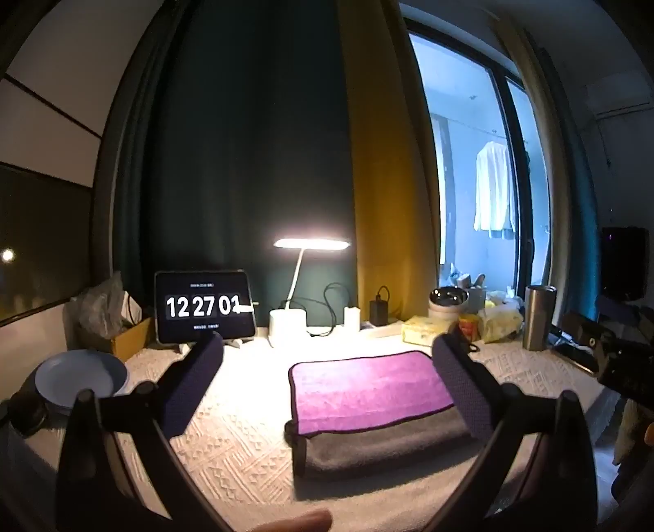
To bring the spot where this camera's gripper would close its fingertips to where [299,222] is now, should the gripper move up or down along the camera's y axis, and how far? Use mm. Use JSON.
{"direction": "up", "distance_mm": 146}

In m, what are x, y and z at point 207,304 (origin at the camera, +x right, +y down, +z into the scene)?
(-0.290, 0.098, 0.564)

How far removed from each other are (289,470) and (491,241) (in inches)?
103.85

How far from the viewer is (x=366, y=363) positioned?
0.493 meters

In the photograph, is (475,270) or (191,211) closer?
(191,211)

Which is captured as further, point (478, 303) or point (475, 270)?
point (475, 270)

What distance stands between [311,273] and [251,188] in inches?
11.21

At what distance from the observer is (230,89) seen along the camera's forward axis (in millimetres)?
570

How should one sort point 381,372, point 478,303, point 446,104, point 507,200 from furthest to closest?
point 446,104, point 507,200, point 478,303, point 381,372

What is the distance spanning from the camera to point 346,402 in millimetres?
351

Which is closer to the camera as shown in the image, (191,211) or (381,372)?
(381,372)

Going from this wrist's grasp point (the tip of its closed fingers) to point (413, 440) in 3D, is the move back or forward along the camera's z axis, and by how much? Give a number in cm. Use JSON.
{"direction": "forward", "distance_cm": 10.2}

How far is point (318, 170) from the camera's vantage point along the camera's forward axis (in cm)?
64.5

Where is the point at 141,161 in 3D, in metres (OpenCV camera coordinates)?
(-0.522, -0.291, 0.527)

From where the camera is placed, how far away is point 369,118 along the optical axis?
64.7cm

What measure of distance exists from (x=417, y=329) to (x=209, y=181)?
66.6 centimetres

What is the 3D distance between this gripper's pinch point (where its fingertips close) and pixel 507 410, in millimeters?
98

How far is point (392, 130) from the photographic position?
638 millimetres

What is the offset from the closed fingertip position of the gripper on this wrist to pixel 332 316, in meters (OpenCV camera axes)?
(0.021, 0.114, 0.569)

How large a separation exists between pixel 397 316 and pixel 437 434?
0.517 meters

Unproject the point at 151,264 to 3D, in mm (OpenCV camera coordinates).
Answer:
(-487, 2, 583)

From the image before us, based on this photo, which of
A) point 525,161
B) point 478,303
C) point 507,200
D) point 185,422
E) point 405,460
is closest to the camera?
point 185,422

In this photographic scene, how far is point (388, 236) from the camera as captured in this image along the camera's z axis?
70.4cm

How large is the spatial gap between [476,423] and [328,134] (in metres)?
0.714

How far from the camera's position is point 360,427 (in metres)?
0.288

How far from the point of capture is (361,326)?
675mm

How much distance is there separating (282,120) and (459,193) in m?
2.251
